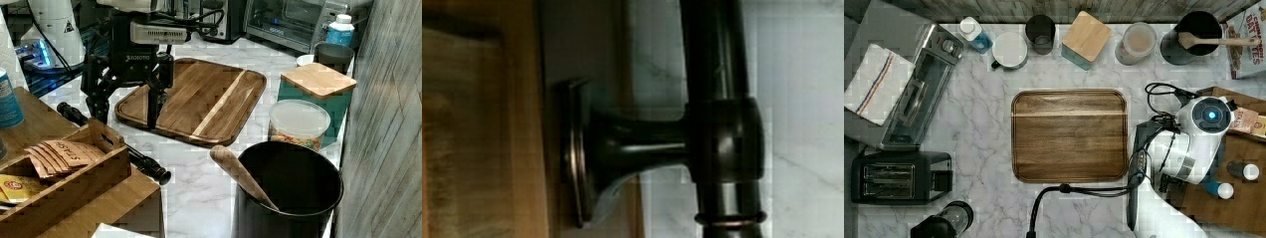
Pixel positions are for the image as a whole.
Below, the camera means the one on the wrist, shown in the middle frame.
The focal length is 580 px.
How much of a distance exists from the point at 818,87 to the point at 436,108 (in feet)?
0.623

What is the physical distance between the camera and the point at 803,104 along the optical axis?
0.893 ft

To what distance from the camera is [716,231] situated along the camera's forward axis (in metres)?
0.199

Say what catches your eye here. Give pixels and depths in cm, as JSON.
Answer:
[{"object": "handle", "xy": [714, 40], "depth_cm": 19.7}]

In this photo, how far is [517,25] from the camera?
6.53 inches

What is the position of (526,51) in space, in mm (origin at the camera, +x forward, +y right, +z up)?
(166, -31, 19)

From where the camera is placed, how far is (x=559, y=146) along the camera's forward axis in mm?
185

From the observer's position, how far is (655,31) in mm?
287

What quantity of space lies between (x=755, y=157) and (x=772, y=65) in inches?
3.56

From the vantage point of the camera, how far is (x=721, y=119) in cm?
19.6

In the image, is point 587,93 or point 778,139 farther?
point 778,139

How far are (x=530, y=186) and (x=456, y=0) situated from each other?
0.058m

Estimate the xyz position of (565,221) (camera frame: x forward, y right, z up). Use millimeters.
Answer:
(183, -21, -32)

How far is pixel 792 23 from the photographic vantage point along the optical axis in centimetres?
27.2

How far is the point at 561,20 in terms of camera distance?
0.194 m

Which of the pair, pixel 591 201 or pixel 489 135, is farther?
pixel 591 201

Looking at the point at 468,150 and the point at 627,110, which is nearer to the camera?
the point at 468,150
